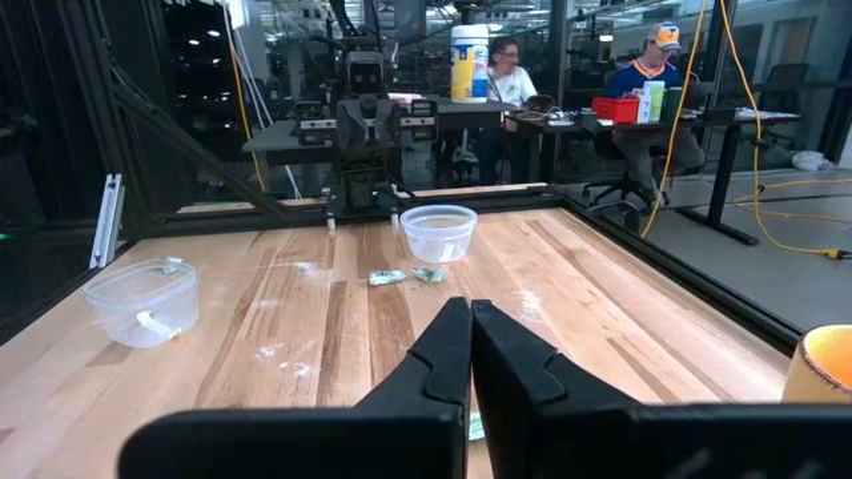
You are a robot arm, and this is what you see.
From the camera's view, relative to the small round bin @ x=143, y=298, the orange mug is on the right.
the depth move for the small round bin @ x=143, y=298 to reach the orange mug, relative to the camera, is closer
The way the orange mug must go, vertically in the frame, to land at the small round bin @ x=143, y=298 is up.
